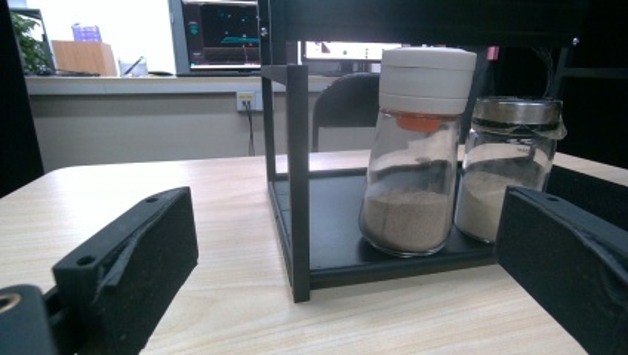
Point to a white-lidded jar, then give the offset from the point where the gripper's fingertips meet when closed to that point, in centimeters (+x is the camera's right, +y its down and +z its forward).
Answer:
(413, 159), offset (6.1, -2.1, 11.4)

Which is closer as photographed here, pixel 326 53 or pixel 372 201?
pixel 372 201

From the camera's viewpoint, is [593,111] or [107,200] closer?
[107,200]

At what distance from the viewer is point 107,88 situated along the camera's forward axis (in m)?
1.33

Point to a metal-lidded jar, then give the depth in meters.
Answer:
(508,167), 0.258 meters

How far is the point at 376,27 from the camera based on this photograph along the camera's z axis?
334 millimetres

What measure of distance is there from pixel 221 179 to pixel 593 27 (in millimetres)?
1442

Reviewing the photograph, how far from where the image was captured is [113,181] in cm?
43.9

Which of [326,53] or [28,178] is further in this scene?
[326,53]

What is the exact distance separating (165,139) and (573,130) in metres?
1.70

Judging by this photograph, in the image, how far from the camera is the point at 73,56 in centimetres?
319.3

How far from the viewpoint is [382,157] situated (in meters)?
0.24

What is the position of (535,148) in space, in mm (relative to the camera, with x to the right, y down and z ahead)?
(173, -24, 251)

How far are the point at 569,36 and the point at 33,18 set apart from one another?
4.19 meters

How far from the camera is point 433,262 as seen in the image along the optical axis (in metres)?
0.24

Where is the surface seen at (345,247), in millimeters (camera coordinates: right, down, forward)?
(26, 55, 260)

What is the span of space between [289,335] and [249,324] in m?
0.03

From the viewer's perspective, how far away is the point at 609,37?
44.15 inches

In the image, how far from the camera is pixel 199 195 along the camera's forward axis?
1.301 ft
